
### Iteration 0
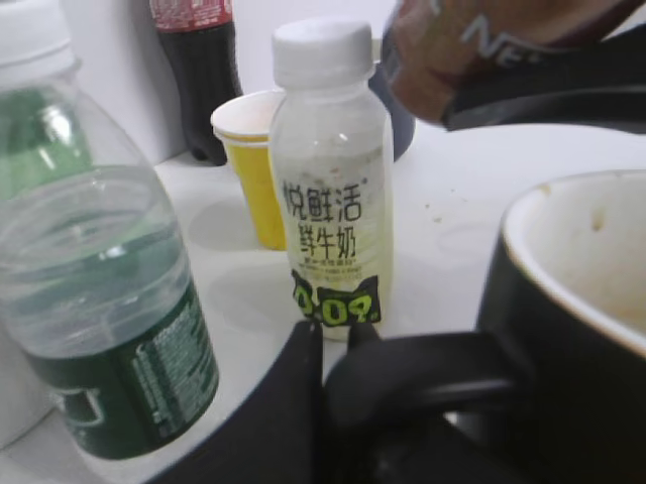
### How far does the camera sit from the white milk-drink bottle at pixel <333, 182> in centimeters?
Roughly 19.8 cm.

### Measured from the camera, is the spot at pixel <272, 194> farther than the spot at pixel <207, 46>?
No.

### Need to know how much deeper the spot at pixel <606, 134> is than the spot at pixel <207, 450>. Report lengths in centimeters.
Something like 35.0 cm.


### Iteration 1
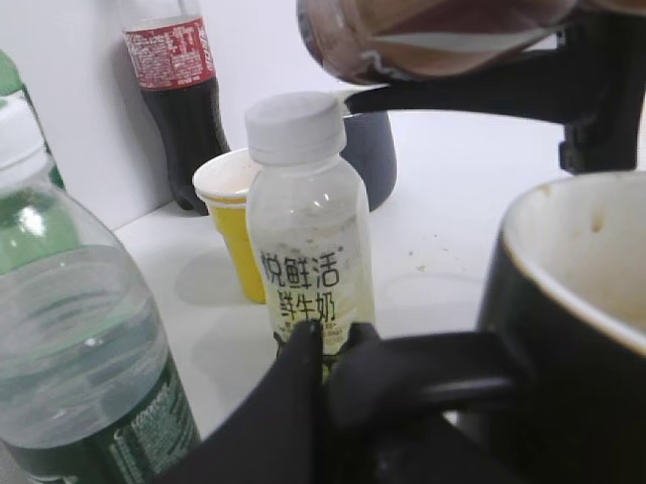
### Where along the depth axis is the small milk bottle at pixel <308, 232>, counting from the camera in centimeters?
I'd estimate 19.9 cm.

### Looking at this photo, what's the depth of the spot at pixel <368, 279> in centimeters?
23.3 cm.

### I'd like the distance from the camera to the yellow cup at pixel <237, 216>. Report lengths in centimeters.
That's 28.5 cm.


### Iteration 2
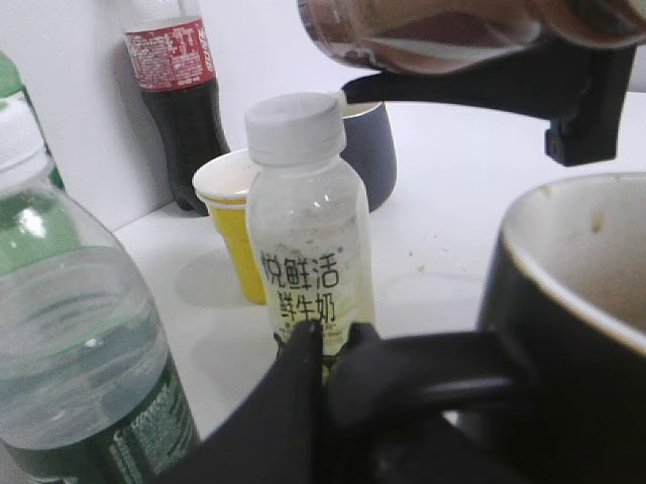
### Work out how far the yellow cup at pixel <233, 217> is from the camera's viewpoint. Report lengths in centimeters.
28.6 cm from the camera.

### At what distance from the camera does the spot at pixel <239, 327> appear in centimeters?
30.6 cm from the camera.

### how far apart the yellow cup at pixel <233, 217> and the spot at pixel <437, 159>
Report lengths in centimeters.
My estimate is 27.1 cm.

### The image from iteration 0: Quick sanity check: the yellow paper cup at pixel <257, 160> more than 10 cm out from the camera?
Yes.

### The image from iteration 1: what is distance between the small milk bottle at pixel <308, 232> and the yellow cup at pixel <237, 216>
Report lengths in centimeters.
Just about 9.7 cm.


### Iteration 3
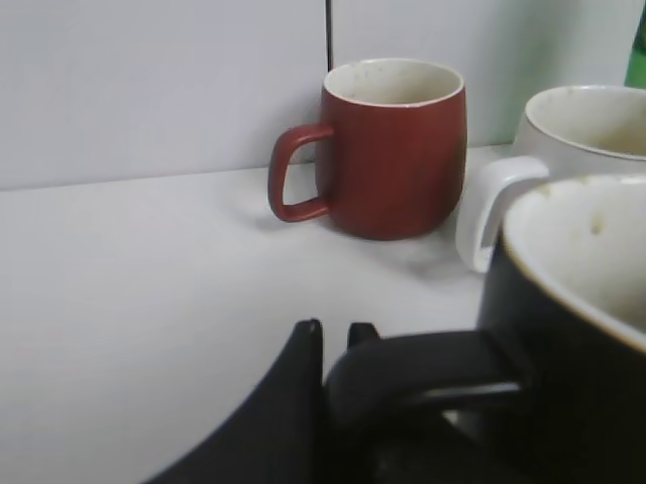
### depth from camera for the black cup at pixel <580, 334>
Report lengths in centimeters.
Maybe 6.1 cm.


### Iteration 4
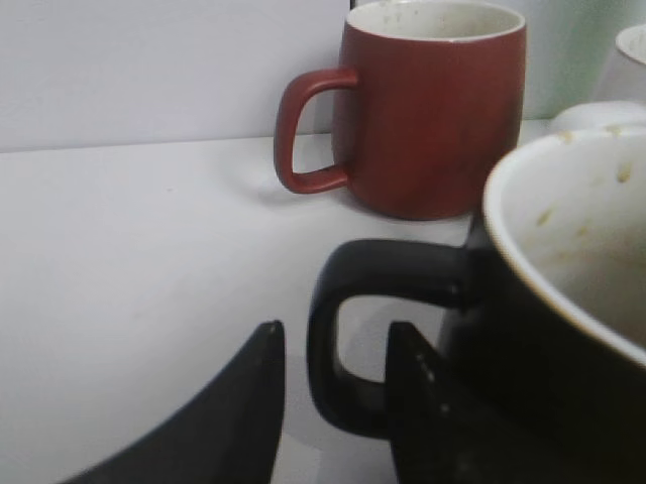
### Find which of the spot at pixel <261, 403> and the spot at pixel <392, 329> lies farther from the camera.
My answer is the spot at pixel <392, 329>.

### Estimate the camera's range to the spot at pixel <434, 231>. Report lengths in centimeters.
Estimated at 23.0 cm.

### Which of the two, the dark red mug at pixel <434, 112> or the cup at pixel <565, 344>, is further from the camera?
I think the dark red mug.


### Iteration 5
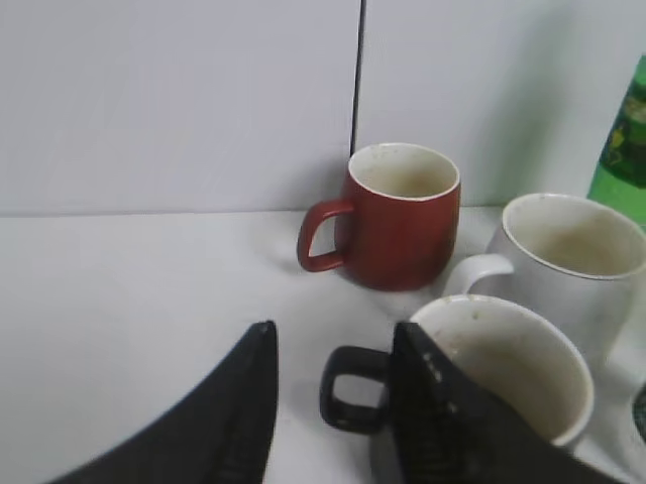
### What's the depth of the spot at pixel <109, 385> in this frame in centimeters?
29.3 cm or so.

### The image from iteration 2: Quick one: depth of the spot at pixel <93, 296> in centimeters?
I'd estimate 15.0 cm.

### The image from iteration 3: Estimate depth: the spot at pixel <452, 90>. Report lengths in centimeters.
Depth: 27.7 cm.

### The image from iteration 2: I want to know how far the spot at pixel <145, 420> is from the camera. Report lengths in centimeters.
Maybe 16.5 cm.

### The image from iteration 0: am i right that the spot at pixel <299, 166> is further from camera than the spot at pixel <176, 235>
Yes.

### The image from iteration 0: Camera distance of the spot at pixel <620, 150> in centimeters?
39.2 cm, roughly.

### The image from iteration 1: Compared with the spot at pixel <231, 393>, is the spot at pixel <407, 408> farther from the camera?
No.

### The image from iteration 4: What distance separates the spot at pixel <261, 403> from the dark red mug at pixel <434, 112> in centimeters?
Just about 14.9 cm.

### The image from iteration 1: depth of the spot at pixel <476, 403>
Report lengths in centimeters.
Somewhere near 6.5 cm.

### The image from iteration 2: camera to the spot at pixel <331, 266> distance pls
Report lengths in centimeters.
Approximately 20.7 cm.

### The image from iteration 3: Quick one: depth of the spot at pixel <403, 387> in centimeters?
The camera is 6.4 cm from the spot at pixel <403, 387>.

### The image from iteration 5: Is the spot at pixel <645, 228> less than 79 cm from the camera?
Yes.

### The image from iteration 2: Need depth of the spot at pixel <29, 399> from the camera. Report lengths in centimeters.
I'd say 14.5 cm.

